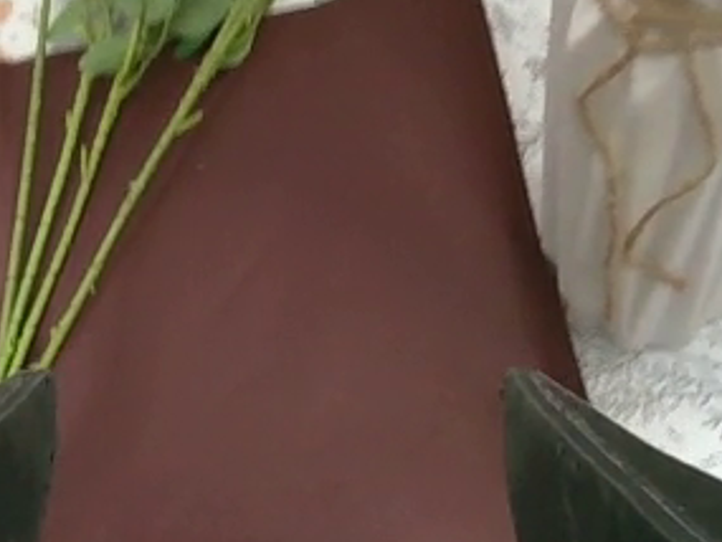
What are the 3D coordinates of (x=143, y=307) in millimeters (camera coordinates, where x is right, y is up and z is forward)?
(-102, -17, 460)

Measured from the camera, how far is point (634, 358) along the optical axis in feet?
1.377

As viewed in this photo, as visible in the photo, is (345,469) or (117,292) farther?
(117,292)

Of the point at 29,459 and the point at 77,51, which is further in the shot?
the point at 77,51

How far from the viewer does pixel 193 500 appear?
422mm

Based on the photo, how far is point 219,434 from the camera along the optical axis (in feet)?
1.418

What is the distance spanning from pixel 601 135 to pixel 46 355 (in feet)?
0.938

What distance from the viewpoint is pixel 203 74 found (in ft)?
1.596

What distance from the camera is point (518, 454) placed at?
142 millimetres

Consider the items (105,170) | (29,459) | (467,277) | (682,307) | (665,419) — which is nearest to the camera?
(29,459)

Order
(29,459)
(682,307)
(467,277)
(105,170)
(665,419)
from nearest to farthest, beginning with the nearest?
(29,459), (682,307), (665,419), (467,277), (105,170)

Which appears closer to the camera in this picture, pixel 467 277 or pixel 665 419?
pixel 665 419

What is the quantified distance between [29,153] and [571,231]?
0.930 feet

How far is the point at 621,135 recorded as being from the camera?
26.8 cm

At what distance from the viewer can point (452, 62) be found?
0.468m

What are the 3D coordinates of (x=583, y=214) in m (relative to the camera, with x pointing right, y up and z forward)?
(0.069, 0.018, 0.318)

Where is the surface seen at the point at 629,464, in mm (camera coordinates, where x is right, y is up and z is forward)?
(28, -20, 106)

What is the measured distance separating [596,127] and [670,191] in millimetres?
27

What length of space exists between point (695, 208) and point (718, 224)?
17mm

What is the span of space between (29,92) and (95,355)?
15.6cm

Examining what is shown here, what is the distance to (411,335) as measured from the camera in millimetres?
435

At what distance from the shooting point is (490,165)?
1.465 ft

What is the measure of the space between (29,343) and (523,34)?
0.278 meters
